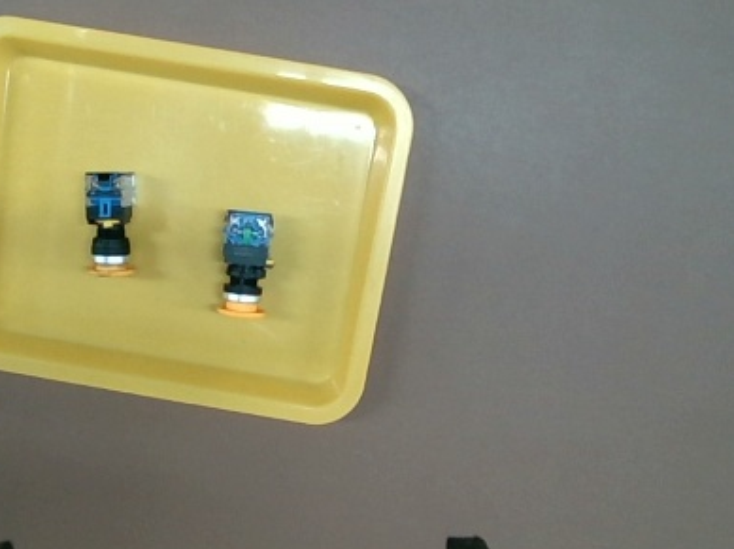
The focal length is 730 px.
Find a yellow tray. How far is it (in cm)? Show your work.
Pixel: (219, 131)
Edge pixels: (137, 392), (194, 48)
Apparent size = sqrt((194 - 137)**2 + (392 - 48)**2) = 349 px
Real size ~ 26.0 cm
Distance = focal length * real size / apparent size = 730 * 26.0 / 349 = 54.4 cm
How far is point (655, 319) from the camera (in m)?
0.56
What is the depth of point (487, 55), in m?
0.53
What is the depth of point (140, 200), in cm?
56.4
